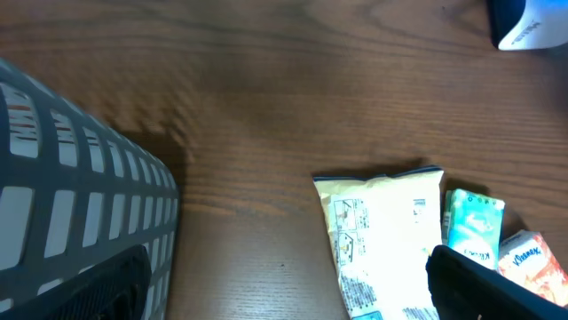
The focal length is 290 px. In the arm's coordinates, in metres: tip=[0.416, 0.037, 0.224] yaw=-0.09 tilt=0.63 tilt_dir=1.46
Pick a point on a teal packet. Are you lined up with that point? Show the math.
Teal packet: at (474, 212)
Spot straight below the gripper: (281, 225)
Error right in the picture ~ 0.199 m
Error up in the picture ~ 0.017 m
Picture right, in the arm's axes = (cos(yaw), sin(yaw)) = (cos(-0.09), sin(-0.09)) = (0.996, -0.090)
Picture up, in the arm's axes = (-sin(yaw), cos(yaw)) = (0.090, 0.996)
Move = error right * picture right + error up * picture up = 0.199 * (0.996, -0.090) + 0.017 * (0.090, 0.996) = (0.200, -0.001) m
Goal = tip + move = (0.416, 0.037) + (0.200, -0.001) = (0.616, 0.036) m
Length of the move = sqrt(0.200**2 + (-0.001)**2) = 0.200 m
Lined up (within 0.02 m)? 0.200 >= 0.02, so no
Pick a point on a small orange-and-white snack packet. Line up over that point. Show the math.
Small orange-and-white snack packet: at (529, 266)
Spot straight below the gripper: (281, 225)
Error right in the picture ~ 0.253 m
Error up in the picture ~ -0.036 m
Picture right, in the arm's axes = (cos(yaw), sin(yaw)) = (cos(-0.09), sin(-0.09)) = (0.996, -0.090)
Picture up, in the arm's axes = (-sin(yaw), cos(yaw)) = (0.090, 0.996)
Move = error right * picture right + error up * picture up = 0.253 * (0.996, -0.090) + (-0.036) * (0.090, 0.996) = (0.249, -0.059) m
Goal = tip + move = (0.416, 0.037) + (0.249, -0.059) = (0.665, -0.022) m
Length of the move = sqrt(0.249**2 + (-0.059)**2) = 0.256 m
Lined up to begin with (within 0.02 m)? 0.256 >= 0.02, so no
